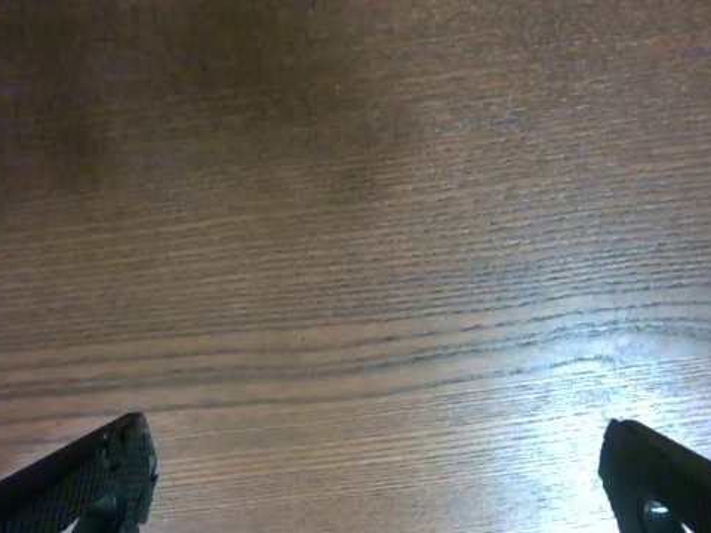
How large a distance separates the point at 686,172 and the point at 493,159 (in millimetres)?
65

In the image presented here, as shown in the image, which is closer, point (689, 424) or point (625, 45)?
point (625, 45)

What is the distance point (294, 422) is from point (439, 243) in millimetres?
84

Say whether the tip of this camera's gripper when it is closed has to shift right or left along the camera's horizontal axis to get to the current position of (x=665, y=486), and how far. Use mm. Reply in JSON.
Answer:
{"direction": "right", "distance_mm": 44}

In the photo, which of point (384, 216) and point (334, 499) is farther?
point (334, 499)

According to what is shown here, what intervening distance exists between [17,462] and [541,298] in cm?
20.0

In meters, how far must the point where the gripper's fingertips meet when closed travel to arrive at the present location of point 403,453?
0.092

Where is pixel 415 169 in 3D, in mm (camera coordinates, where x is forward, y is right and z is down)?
(156, 20, -32)

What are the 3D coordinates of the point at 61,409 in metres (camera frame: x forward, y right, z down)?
(0.179, -0.106, 0.052)

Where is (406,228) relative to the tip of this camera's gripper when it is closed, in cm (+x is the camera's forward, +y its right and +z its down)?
(6.6, 1.2, -4.7)

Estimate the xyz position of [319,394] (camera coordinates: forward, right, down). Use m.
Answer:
(0.174, -0.013, 0.046)

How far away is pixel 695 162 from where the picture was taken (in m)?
0.152

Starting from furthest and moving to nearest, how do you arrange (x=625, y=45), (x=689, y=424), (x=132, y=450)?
1. (x=689, y=424)
2. (x=625, y=45)
3. (x=132, y=450)

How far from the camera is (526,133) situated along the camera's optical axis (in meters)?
0.152

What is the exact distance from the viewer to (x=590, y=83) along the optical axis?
148mm

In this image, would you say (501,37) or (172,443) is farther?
(172,443)

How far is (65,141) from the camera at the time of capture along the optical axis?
0.158 metres

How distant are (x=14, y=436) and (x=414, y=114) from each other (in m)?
0.183

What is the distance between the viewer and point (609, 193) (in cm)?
15.5

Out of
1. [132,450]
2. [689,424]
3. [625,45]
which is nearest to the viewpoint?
[132,450]

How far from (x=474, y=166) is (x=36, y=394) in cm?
17.4

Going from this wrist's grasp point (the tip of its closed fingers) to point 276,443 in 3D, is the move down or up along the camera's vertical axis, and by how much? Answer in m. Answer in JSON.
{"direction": "down", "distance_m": 0.031}

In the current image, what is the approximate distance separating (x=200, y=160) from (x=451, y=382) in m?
0.114

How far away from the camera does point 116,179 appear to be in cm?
16.0

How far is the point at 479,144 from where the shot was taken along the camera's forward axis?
0.504 feet

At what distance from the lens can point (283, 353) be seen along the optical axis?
17.1cm

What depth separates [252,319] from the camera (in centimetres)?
16.9
